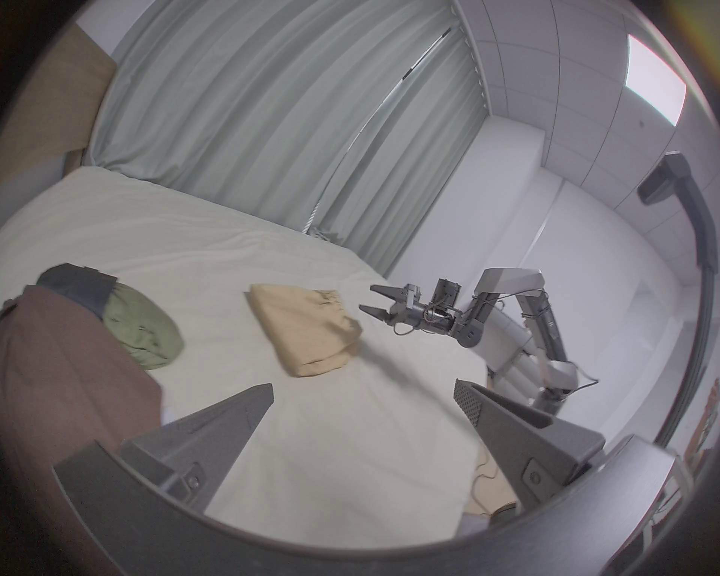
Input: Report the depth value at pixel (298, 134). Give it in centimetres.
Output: 91.9 cm
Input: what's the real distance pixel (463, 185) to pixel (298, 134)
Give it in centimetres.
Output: 196.0 cm
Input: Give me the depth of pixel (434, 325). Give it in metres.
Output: 0.414 m
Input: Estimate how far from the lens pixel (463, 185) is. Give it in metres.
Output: 2.003 m
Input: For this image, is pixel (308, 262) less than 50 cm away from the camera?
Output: No
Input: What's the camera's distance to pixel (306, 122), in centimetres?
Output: 89.6 cm
